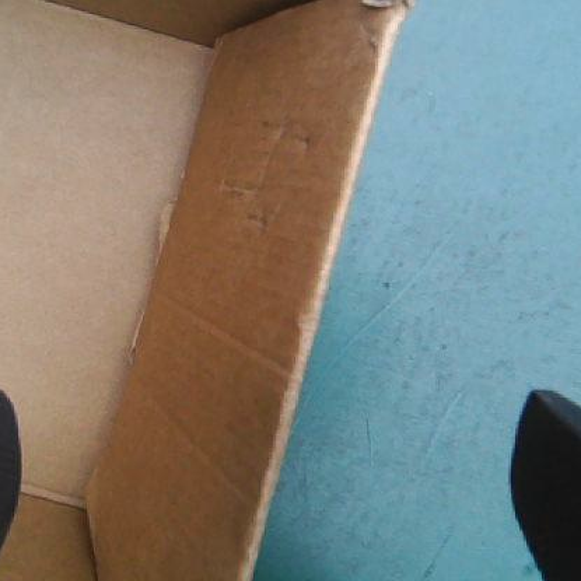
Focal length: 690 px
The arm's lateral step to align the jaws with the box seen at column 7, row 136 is 9.6 centimeters left.
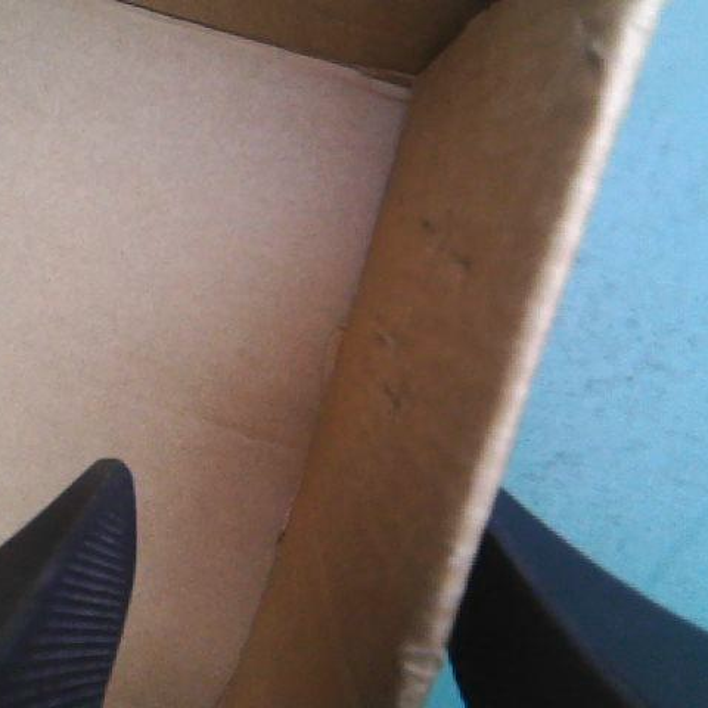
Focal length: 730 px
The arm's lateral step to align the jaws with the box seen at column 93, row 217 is 4.6 centimeters left.
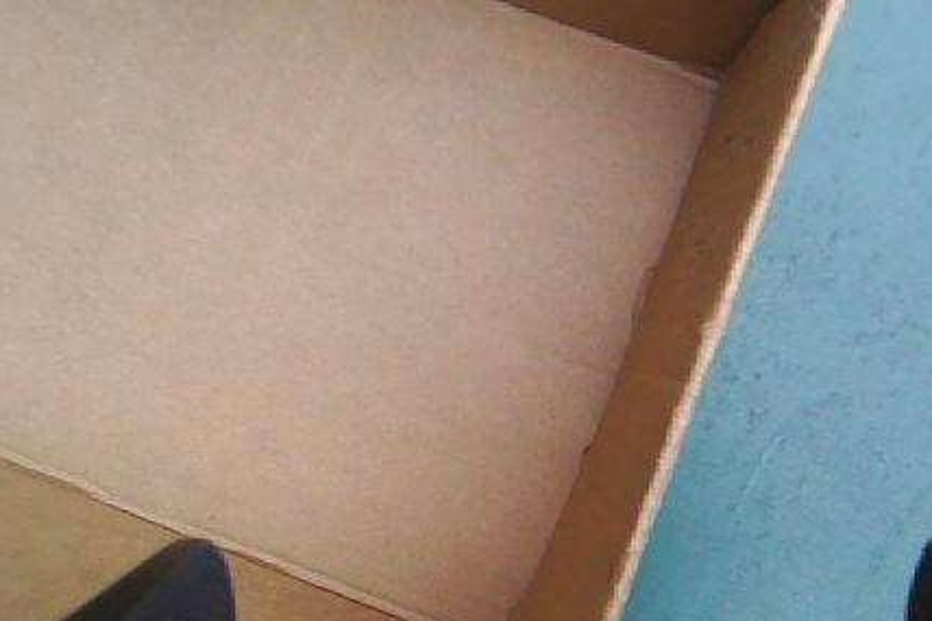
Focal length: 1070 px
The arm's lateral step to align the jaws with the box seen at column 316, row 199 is 7.2 centimeters left.
